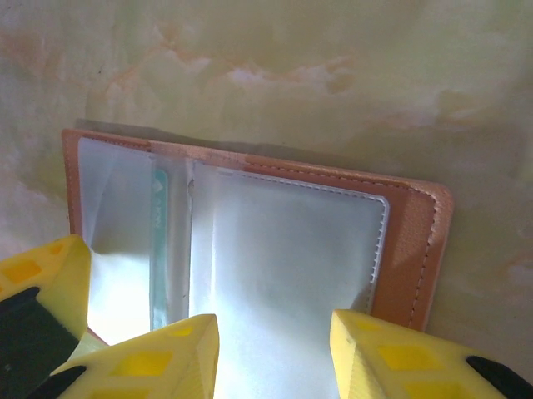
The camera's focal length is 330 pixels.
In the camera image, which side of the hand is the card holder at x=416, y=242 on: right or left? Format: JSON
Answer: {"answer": "right"}
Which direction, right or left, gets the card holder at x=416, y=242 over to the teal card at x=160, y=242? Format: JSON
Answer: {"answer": "left"}
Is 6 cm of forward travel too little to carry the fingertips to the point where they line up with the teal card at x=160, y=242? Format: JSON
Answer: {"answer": false}
